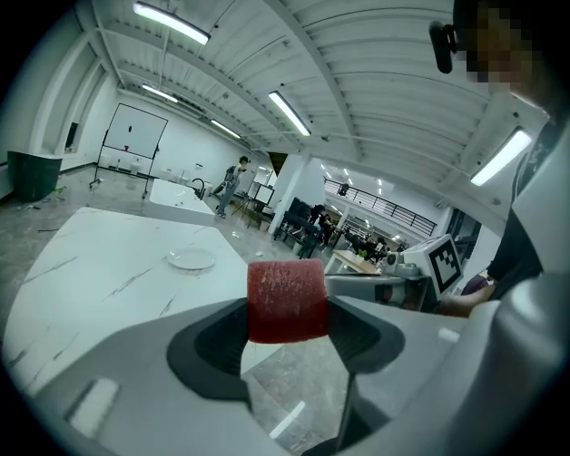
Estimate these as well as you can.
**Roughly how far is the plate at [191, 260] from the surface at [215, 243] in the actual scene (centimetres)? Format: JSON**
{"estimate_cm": 20.5}

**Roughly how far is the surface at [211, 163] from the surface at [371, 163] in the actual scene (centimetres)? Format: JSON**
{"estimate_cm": 524.7}

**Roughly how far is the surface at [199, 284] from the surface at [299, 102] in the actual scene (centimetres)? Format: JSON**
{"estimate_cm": 313.7}

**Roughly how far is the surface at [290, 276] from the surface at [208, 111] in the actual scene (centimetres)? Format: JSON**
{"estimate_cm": 574.1}

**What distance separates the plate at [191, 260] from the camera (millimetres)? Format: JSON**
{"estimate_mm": 415}

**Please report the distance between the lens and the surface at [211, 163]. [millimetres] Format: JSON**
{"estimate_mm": 4607}

